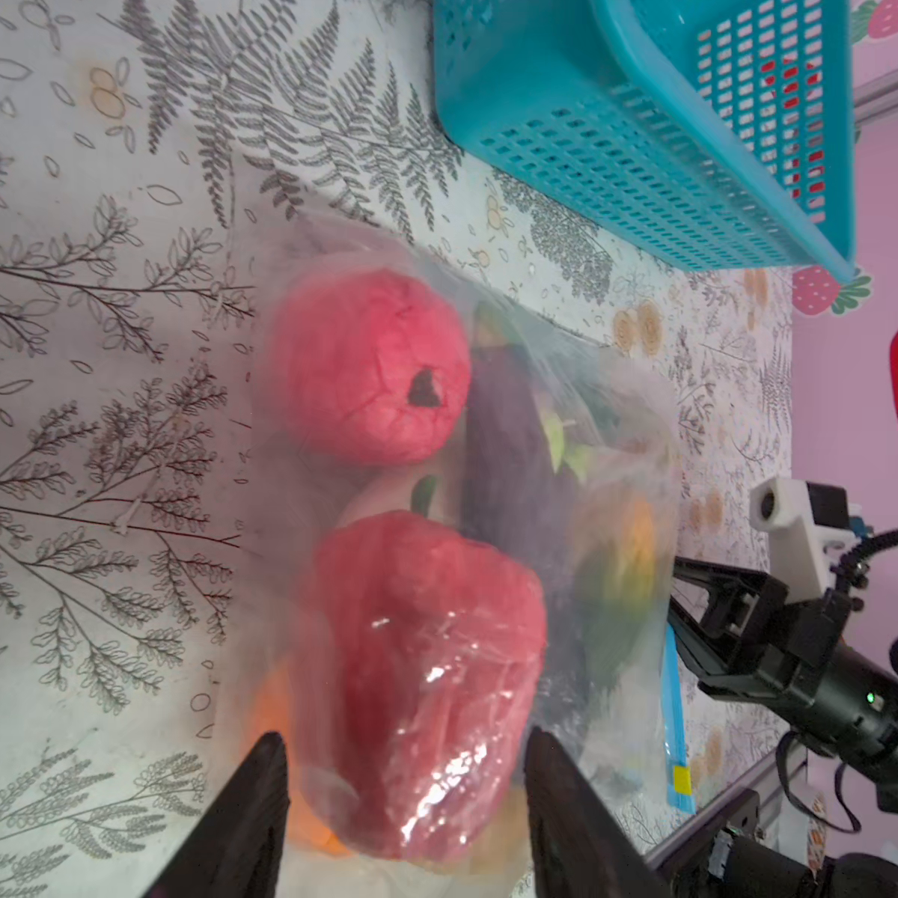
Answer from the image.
The left-right offset of the teal basket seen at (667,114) with respect to the end effector is 3.7 inches to the right.
Projected onto the approach axis, the distance from the fingertips to the teal basket comes to 5.8 inches.
